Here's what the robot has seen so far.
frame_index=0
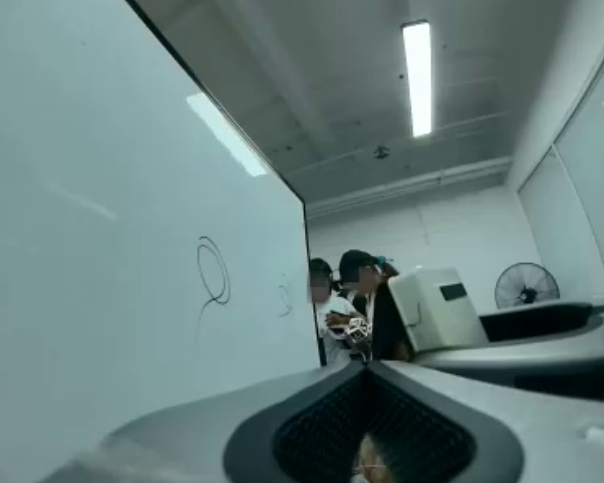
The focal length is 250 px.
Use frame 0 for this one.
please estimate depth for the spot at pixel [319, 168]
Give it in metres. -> about 2.83 meters
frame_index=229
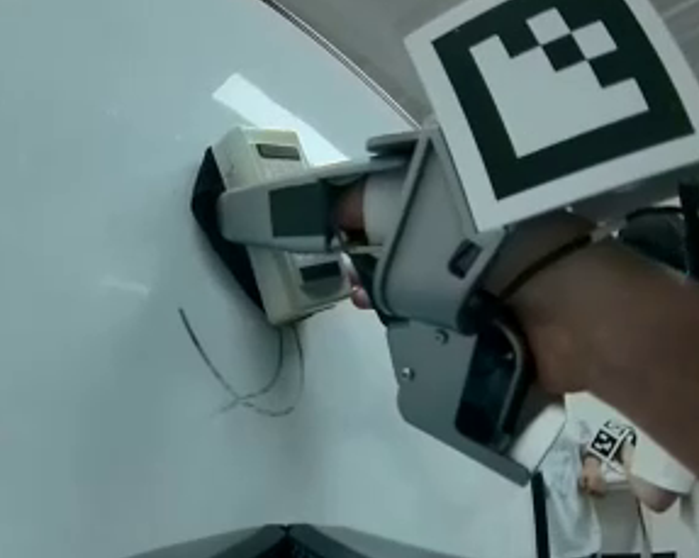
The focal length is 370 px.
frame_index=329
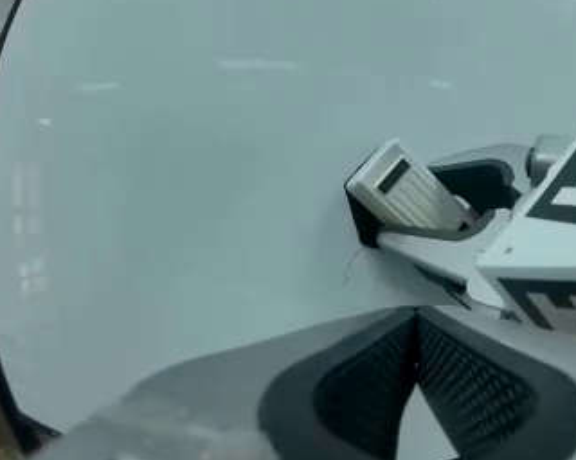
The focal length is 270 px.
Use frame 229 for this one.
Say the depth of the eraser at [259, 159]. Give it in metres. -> about 0.19 meters
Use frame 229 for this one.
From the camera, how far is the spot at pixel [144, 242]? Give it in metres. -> about 0.15 meters
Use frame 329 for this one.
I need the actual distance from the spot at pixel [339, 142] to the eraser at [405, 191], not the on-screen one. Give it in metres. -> about 0.07 meters
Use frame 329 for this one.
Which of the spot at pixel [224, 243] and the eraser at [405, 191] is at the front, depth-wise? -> the eraser at [405, 191]
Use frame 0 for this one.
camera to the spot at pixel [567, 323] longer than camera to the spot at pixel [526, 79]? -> no
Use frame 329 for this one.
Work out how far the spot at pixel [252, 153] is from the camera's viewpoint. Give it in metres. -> about 0.23 meters
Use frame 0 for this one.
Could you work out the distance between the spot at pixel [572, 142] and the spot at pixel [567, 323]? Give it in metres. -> about 2.46 meters
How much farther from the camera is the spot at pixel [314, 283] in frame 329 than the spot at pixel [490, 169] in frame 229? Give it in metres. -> 0.12 meters
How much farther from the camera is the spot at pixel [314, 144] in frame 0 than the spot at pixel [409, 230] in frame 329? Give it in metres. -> 2.36 meters
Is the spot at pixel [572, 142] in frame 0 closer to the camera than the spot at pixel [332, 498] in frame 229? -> no
